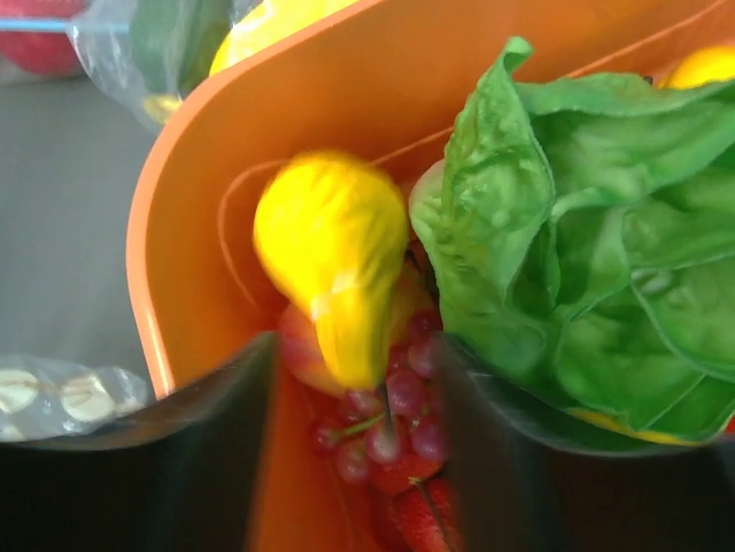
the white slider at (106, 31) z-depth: Not in this picture
distance from camera to the point at (51, 18): 32.3 cm
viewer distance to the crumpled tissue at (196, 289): No crumpled tissue in view
sensor-to-point at (554, 109) distance: 10.1 cm
